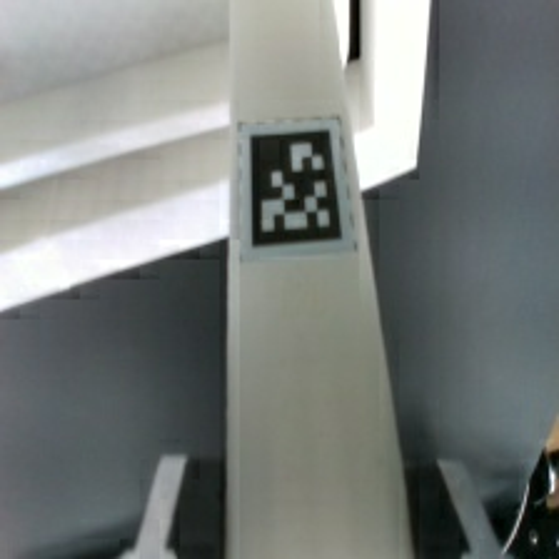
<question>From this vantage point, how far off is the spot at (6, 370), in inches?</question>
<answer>10.6</answer>
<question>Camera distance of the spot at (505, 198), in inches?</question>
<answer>9.5</answer>
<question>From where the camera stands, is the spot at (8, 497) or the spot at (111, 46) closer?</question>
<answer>spot at (111, 46)</answer>
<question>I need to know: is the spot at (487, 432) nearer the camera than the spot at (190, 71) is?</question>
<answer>no</answer>
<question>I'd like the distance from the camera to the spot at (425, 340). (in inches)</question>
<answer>11.8</answer>
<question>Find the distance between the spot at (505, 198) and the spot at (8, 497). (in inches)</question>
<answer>16.5</answer>
